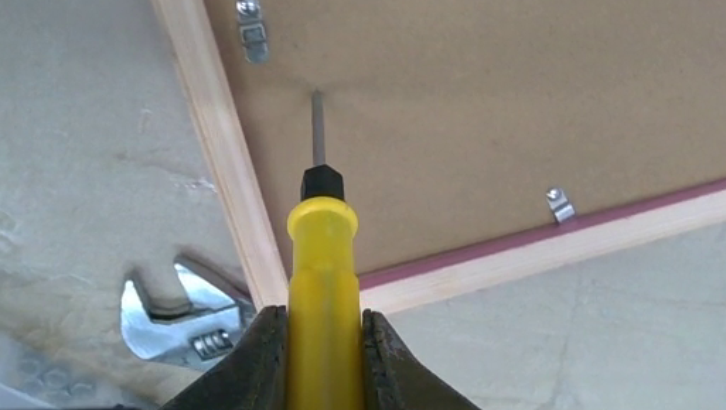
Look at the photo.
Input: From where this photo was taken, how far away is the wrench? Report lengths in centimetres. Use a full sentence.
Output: Along the camera's viewing axis, the wrench is 25.2cm out.
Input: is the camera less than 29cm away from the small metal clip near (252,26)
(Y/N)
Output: Y
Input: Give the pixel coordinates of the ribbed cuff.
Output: I can't answer that: there isn't a ribbed cuff in the photo.
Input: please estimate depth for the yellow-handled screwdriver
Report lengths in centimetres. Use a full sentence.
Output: From where the picture was taken, the yellow-handled screwdriver is about 14.2cm away.
